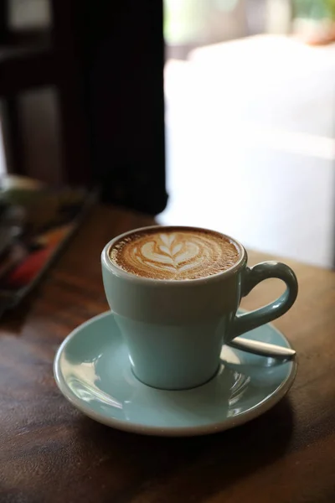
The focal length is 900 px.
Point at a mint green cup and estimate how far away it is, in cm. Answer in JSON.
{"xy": [187, 316], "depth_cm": 50.7}
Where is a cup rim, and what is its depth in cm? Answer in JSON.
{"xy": [172, 281], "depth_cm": 50.4}
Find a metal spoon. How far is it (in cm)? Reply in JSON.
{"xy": [262, 348], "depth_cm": 56.5}
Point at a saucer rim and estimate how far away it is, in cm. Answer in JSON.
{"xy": [168, 430], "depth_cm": 49.3}
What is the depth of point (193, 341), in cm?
52.2
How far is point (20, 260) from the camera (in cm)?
74.5
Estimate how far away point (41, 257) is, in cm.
74.3
